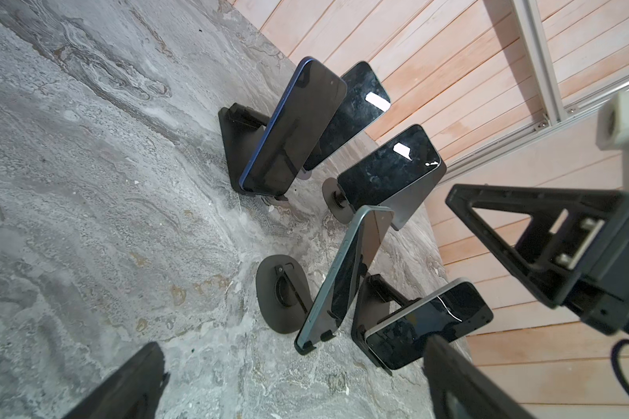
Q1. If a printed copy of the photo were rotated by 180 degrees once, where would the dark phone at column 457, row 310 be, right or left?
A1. left

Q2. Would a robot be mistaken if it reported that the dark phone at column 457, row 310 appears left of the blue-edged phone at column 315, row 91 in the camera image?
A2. yes

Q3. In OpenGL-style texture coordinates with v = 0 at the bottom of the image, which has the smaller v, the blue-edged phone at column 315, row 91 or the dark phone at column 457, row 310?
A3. the dark phone

